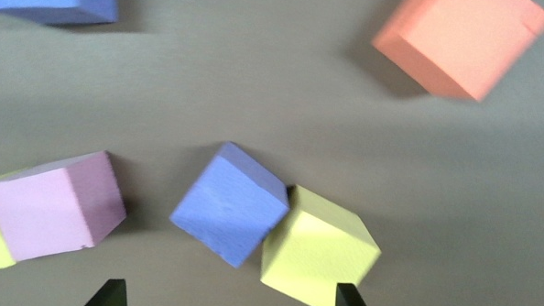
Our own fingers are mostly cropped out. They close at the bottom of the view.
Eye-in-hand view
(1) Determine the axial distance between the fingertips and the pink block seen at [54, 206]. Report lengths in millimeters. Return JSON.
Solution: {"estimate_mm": 81}
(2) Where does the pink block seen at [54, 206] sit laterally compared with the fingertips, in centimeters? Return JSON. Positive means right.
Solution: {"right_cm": -12.7}
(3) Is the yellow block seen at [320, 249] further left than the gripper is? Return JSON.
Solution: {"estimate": false}
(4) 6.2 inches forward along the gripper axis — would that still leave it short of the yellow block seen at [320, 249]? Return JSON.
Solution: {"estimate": false}
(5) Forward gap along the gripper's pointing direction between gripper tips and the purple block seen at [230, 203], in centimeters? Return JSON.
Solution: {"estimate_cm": 7.7}
